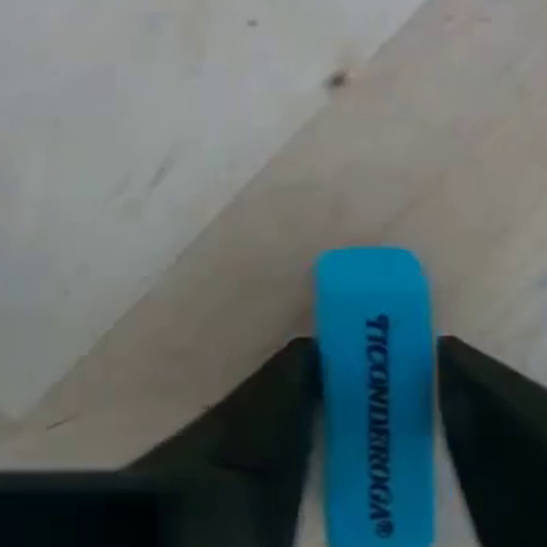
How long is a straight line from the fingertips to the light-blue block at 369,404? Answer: about 2.0 centimeters
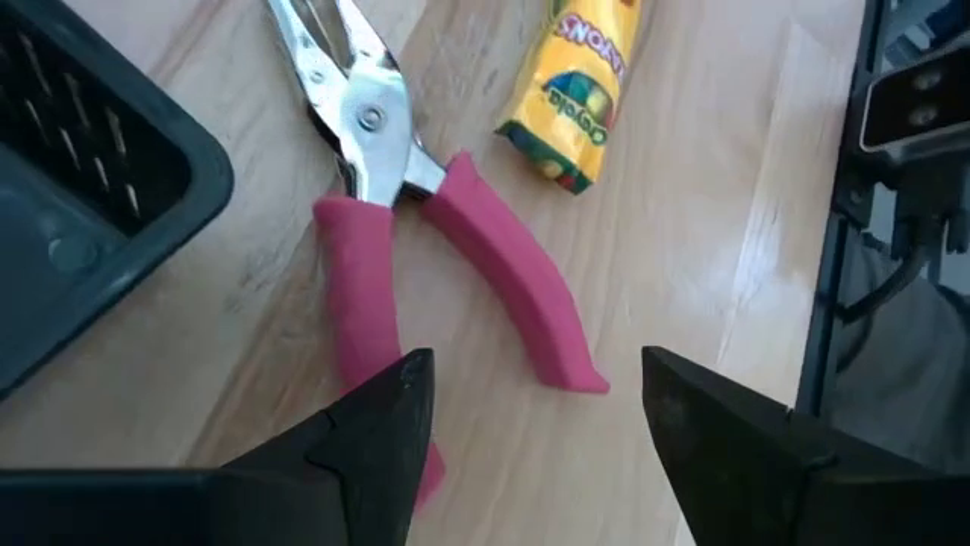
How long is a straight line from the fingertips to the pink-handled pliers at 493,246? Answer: about 2.8 centimeters
